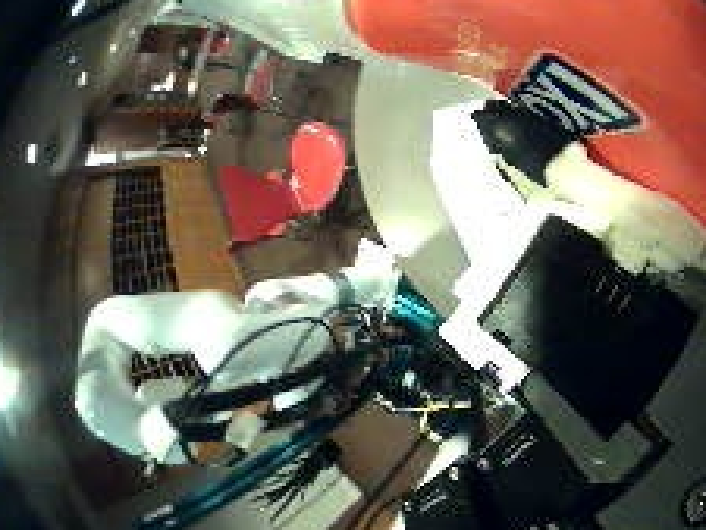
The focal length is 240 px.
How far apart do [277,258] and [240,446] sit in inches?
91.54

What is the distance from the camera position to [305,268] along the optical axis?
80.75 inches

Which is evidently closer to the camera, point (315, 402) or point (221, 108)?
point (315, 402)

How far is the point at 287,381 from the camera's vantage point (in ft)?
0.927

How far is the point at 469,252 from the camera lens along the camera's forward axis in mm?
359

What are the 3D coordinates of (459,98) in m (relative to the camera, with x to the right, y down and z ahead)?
(0.167, -0.293, 0.339)

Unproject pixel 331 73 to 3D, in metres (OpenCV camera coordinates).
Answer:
(-0.237, -1.462, 1.583)

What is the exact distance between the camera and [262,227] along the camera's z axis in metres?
1.084

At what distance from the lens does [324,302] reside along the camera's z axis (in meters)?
0.444

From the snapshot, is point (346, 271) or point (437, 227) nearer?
point (437, 227)

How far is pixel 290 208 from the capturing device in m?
1.255

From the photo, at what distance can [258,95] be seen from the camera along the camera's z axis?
154.7 centimetres

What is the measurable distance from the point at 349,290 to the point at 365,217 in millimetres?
1059

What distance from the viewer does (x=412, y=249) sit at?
454mm

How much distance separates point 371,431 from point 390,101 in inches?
110.37

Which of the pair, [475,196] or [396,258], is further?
[396,258]

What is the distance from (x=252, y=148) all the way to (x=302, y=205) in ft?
5.954

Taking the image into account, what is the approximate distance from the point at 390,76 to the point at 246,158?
8.950 ft

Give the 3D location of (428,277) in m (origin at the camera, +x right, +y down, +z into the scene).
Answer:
(0.141, 0.023, 0.438)

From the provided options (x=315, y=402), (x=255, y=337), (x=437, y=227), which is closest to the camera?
(x=255, y=337)

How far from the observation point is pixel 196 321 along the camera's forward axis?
0.270 metres

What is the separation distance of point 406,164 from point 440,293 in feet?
0.834

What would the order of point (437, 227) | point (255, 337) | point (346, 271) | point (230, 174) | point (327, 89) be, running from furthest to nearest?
point (327, 89), point (230, 174), point (346, 271), point (437, 227), point (255, 337)
